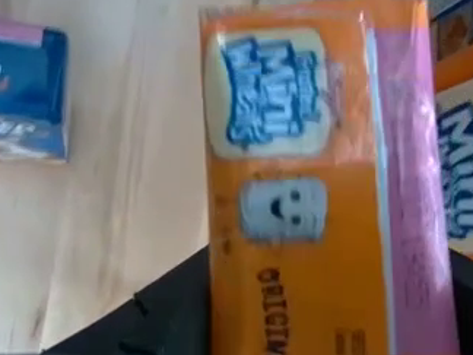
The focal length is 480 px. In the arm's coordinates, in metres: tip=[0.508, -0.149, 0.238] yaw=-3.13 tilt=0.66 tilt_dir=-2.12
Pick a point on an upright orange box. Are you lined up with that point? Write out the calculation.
Upright orange box: at (320, 189)
Going straight down, the gripper lands at: (167, 261)
Gap right in the picture ≈ -0.017 m (measured in the arm's xy plane; from this camera angle, the point appears right of the landing spot)
Gap up in the picture ≈ 0.010 m
Picture right, in the arm's axes = (cos(yaw), sin(yaw)) = (cos(-3.13), sin(-3.13)) = (-1.000, -0.012)
Picture up, in the arm's axes = (-sin(yaw), cos(yaw)) = (0.012, -1.000)
Move = gap right × picture right + gap up × picture up = -0.017 × (-1.000, -0.012) + 0.010 × (0.012, -1.000) = (0.017, -0.010) m
Target = tip + move = (0.508, -0.149) + (0.017, -0.010) = (0.525, -0.159) m
Length of the move = √(0.017² + (-0.010)²) = 0.01972 m
Lined up (within 0.02 m)? 0.01972 < 0.02, so yes
